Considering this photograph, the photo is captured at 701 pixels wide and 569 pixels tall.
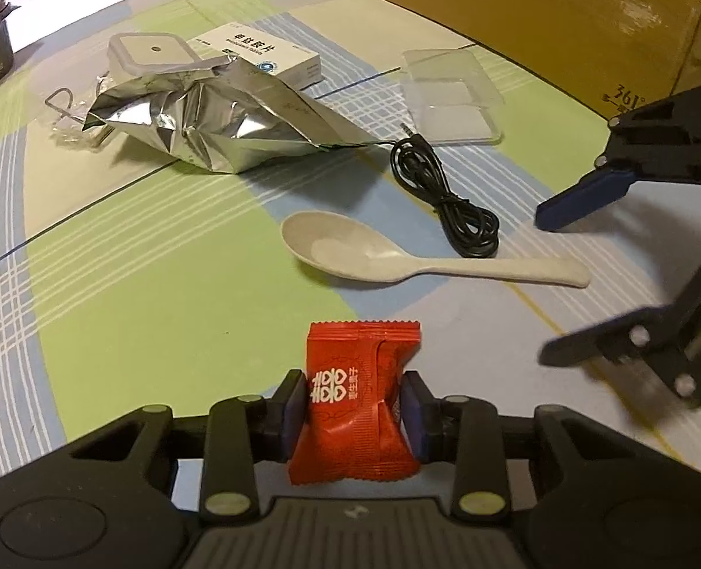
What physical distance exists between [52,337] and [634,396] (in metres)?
0.28

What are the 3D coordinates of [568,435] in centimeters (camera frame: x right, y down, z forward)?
(4.6, 3.2, 8.0)

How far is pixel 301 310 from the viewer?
195 mm

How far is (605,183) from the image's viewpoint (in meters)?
0.18

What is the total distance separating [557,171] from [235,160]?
0.20 metres

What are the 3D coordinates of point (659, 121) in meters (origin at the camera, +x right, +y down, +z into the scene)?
(0.147, -0.077, 0.158)

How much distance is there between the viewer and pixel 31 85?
13.47 inches

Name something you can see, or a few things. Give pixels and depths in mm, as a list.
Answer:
- big cardboard box (551, 2): 256 mm
- dining table (74, 264): 211 mm

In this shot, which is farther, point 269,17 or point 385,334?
point 269,17

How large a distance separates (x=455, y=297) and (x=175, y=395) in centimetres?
13.2

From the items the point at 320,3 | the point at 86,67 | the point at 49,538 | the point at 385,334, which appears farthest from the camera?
the point at 320,3

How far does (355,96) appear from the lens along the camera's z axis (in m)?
0.29

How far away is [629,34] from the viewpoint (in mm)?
219

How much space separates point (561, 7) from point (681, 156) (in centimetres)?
19.0

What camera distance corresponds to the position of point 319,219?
20.3cm

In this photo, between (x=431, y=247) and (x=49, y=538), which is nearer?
(x=49, y=538)

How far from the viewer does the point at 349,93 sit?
29.4cm

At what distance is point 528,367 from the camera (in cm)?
17.5
